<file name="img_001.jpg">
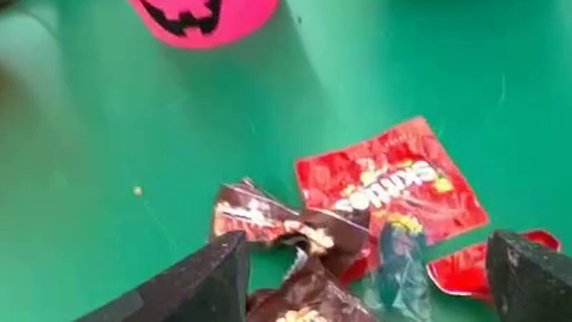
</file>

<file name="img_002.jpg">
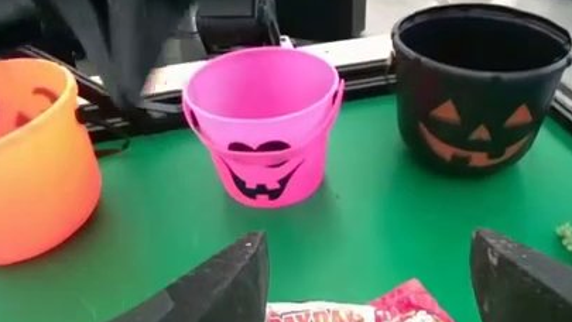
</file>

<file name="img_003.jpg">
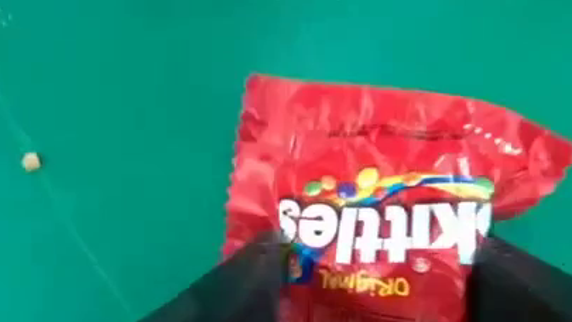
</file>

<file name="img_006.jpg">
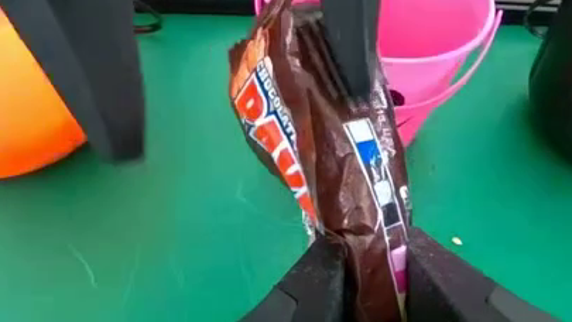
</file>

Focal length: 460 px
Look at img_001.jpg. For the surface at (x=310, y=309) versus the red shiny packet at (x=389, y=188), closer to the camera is the surface at (x=310, y=309).
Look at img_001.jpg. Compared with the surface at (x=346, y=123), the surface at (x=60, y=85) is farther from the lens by eight centimetres.
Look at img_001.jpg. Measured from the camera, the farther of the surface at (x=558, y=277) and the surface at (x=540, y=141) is the surface at (x=540, y=141).
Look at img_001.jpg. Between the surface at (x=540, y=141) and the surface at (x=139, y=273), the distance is twenty-three centimetres.
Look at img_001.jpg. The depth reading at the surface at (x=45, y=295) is twenty-six centimetres.
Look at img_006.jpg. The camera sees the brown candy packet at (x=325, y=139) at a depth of ten centimetres.
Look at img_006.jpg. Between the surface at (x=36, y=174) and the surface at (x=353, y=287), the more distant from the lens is the surface at (x=36, y=174).
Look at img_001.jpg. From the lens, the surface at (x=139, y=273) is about twenty-five centimetres away.
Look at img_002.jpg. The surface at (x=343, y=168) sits fifty-one centimetres from the camera.
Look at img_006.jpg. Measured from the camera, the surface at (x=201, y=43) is forty-two centimetres away.
